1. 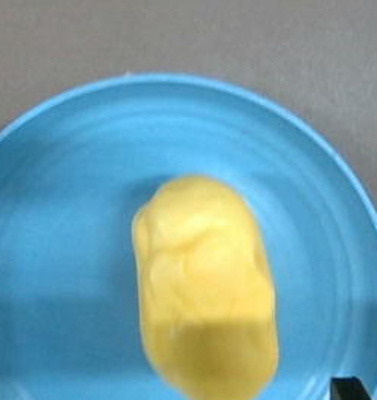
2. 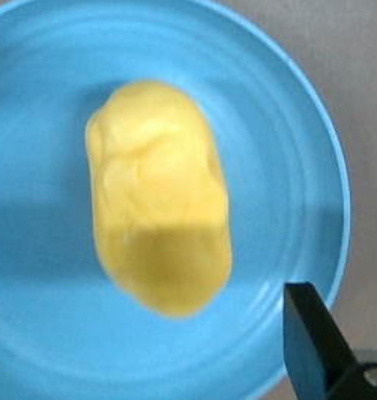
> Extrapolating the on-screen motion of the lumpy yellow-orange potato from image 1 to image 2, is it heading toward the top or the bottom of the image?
The top.
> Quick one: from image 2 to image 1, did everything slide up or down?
Down.
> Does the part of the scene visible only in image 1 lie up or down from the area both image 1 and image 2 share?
Up.
